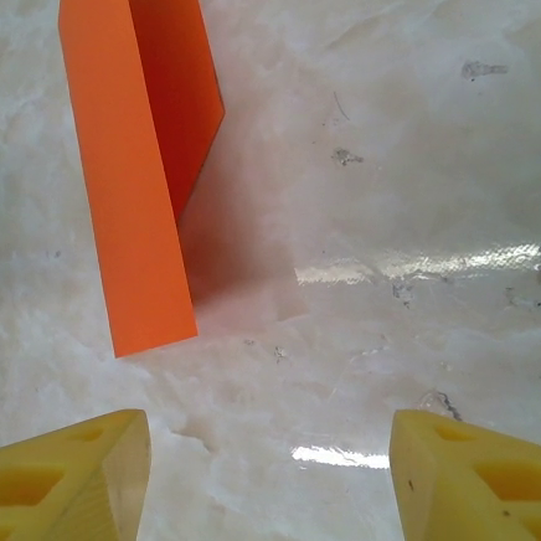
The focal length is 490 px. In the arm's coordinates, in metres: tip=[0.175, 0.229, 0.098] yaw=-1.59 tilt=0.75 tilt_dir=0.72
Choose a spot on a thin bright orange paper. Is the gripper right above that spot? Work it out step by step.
Thin bright orange paper: at (153, 168)
Going straight down, the gripper lands at: (407, 365)
Error right in the picture ≈ -0.078 m
Error up in the picture ≈ 0.072 m
Picture right, in the arm's axes = (cos(yaw), sin(yaw)) = (cos(-1.59), sin(-1.59)) = (-0.019, -1.000)
Picture up, in the arm's axes = (-sin(yaw), cos(yaw)) = (1.000, -0.019)
Move = error right · picture right + error up · picture up = -0.078 · (-0.019, -1.000) + 0.072 · (1.000, -0.019) = (0.073, 0.077) m
Target = tip + move = (0.175, 0.229) + (0.073, 0.077) = (0.248, 0.306) m
Distance to move = √(0.073² + 0.077²) = 0.106 m
Lined up (within 0.02 m)? 0.106 ≥ 0.02, so no
